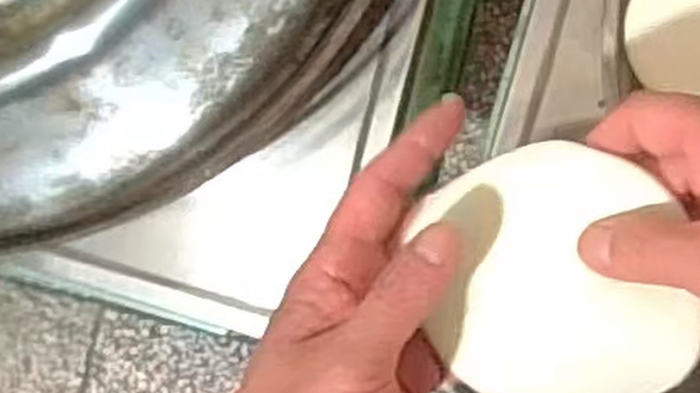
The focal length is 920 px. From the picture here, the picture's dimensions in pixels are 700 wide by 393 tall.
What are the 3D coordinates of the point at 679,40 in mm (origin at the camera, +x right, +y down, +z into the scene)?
(188, -89, 503)

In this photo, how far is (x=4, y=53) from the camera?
562 millimetres

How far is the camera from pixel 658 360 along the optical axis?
13.66 inches

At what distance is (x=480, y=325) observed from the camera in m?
0.372

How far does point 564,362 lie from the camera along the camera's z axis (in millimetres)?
365

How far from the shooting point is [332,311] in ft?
1.148

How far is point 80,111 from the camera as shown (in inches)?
21.66

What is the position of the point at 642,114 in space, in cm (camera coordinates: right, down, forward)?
(10.8, -3.0, 32.9)

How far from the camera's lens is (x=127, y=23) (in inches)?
21.12

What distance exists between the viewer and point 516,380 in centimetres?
37.1

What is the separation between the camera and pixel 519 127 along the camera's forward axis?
1.941 feet

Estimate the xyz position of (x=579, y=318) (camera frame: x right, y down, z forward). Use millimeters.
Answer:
(91, 48, 358)
